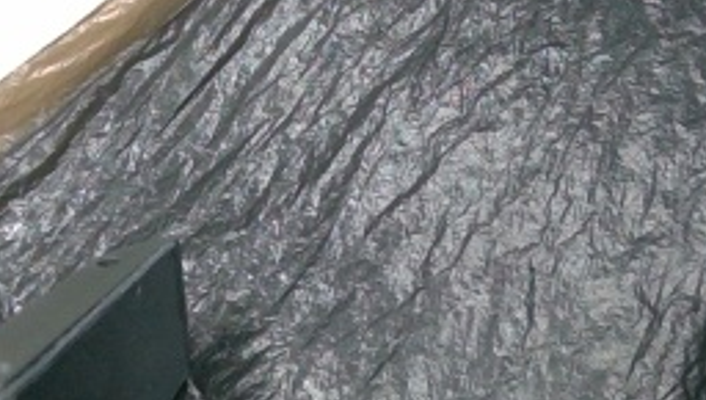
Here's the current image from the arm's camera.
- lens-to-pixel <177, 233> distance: 11.1 cm
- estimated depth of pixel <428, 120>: 11.9 cm
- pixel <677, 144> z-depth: 11.1 cm
